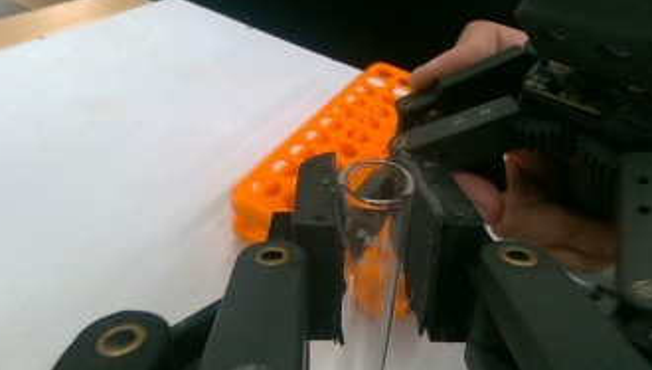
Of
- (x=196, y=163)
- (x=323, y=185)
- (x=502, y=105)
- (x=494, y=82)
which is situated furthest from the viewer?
(x=196, y=163)

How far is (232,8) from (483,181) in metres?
1.305

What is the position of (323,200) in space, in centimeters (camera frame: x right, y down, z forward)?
(-0.1, 0.3, 8.8)

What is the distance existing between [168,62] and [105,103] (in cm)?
9.6

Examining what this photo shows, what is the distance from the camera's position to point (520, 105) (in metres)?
0.155

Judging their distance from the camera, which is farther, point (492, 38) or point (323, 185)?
point (492, 38)

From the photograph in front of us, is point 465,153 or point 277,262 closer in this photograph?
point 277,262

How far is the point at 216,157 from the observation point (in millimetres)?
347

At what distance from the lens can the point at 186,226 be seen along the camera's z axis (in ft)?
0.946

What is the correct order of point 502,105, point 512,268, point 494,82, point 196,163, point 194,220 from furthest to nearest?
point 196,163 > point 194,220 > point 494,82 > point 502,105 > point 512,268

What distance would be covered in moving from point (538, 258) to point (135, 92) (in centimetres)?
40.0

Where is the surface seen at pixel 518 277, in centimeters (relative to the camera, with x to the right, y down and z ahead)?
(3.0, 1.5, 6.8)

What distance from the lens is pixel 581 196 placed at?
17.6 cm

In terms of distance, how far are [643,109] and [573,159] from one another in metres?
0.031

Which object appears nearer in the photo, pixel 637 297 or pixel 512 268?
pixel 512 268

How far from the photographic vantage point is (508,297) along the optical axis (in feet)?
0.208

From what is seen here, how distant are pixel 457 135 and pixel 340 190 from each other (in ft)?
0.273

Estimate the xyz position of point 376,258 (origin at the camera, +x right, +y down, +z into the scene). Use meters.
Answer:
(0.011, 0.015, 0.090)

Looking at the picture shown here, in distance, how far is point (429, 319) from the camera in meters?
0.085

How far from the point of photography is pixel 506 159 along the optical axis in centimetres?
19.1

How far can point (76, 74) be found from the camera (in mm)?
400

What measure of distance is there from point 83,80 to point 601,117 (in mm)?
415

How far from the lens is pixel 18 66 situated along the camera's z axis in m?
0.392
